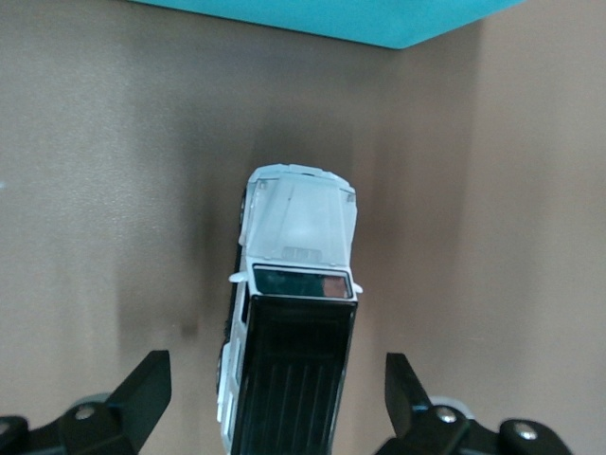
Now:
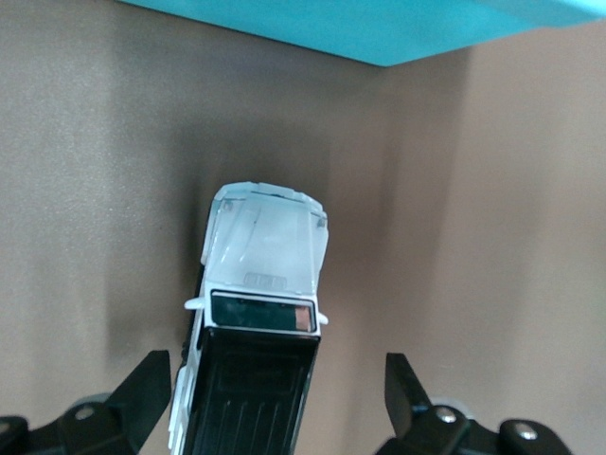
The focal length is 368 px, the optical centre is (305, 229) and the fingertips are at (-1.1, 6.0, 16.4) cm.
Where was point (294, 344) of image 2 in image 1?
[333, 309]
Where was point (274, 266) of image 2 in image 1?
[309, 240]
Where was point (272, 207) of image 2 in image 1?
[304, 184]
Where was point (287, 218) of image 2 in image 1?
[318, 195]
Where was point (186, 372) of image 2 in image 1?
[231, 344]
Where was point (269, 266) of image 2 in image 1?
[304, 240]
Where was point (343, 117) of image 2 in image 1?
[363, 100]
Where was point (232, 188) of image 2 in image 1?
[265, 170]
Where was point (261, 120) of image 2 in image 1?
[286, 107]
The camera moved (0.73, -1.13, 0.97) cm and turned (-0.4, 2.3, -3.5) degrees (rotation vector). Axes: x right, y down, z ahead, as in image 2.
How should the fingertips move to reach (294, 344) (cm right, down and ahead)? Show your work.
Same point in image 1: (333, 309)
Lens distortion: small
Corrected for the turn = (333, 309) rotated by (0.4, -2.3, 3.5) degrees = (313, 307)
Shift in y = 307 - 344 = -37 px
Pixels from centre = 307 - 229 = 78 px
Depth = (focal length * move down - pixels from centre * move ahead) / shift = (368 * (-1.13) - 78 * 0.97) / (-37) = (-415.84 - 75.66) / (-37) = -491.5 / (-37) = 13.3 cm
Right of the camera = (x - centre x) * depth / focal length = (294 - 305) * 13.3 / 368 = -0.4 cm
Down from the camera = (y - centre y) * depth / focal length = (344 - 229) * 13.3 / 368 = 4.2 cm
From the fingertips = (right, down, depth) - fingertips = (-0.4, 4.2, 13.3) - (-1.1, 6.0, 16.4) = (0.7, -1.8, -3.1) cm
Between the fingers? no
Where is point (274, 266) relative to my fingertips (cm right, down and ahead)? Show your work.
Same point in image 1: (309, 240)
Lens distortion: small
Corrected for the turn = (309, 240) rotated by (0.4, -2.3, 3.5) degrees = (294, 237)
Shift in y = 237 - 266 = -29 px
Pixels from centre = 237 - 229 = 8 px
Depth = (focal length * move down - pixels from centre * move ahead) / shift = (368 * (-1.13) - 8 * 0.97) / (-29) = (-415.84 - 7.76) / (-29) = -423.6 / (-29) = 14.6 cm
Right of the camera = (x - centre x) * depth / focal length = (274 - 305) * 14.6 / 368 = -1.2 cm
Down from the camera = (y - centre y) * depth / focal length = (266 - 229) * 14.6 / 368 = 1.5 cm
From the fingertips = (right, down, depth) - fingertips = (-1.2, 1.5, 14.6) - (-1.1, 6.0, 16.4) = (-0.1, -4.5, -1.8) cm
Between the fingers? no
